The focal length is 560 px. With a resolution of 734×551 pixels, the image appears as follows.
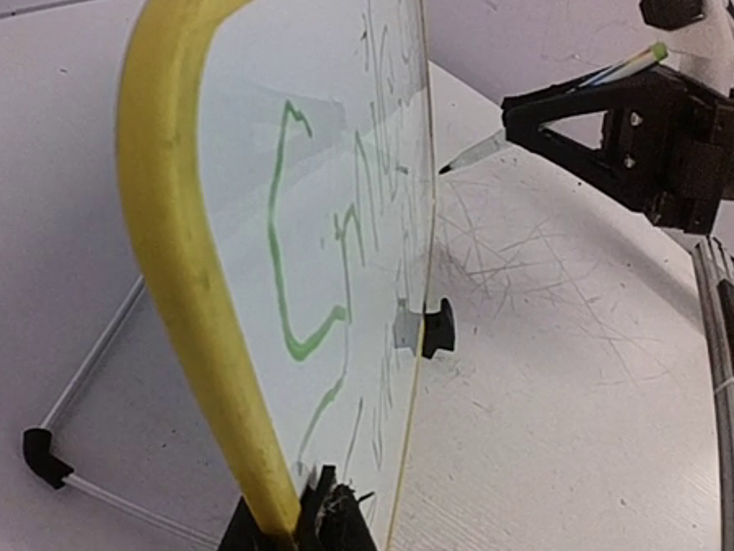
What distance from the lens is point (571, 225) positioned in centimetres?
55.4

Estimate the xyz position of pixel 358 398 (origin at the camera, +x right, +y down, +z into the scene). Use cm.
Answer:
(-0.2, 3.1, 13.8)

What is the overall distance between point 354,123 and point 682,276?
2.112 feet

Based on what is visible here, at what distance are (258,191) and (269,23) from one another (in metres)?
0.024

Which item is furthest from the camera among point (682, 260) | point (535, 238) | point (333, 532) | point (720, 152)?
point (682, 260)

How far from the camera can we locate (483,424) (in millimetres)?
311

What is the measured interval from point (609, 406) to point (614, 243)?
0.261 meters

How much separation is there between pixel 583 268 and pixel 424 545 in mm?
343

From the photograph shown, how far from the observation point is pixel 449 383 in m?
0.322

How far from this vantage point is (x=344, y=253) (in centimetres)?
11.8

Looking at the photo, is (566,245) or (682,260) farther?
(682,260)

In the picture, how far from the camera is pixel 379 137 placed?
0.518 feet

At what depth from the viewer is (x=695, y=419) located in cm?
42.0

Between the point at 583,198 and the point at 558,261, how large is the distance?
0.179m

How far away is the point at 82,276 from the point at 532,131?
23.5cm

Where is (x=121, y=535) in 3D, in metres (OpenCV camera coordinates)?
(-0.089, 0.101, 0.181)

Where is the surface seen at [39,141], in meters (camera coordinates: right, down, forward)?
(-0.199, -0.080, 0.291)

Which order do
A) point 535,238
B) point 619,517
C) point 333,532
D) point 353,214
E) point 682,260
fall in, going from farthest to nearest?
1. point 682,260
2. point 535,238
3. point 619,517
4. point 353,214
5. point 333,532

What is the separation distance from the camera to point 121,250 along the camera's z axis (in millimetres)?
271

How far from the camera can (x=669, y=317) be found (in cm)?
52.5

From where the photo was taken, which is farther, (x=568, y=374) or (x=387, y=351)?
(x=568, y=374)

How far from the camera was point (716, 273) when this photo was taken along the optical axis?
66.7cm

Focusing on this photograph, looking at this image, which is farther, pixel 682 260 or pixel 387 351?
pixel 682 260
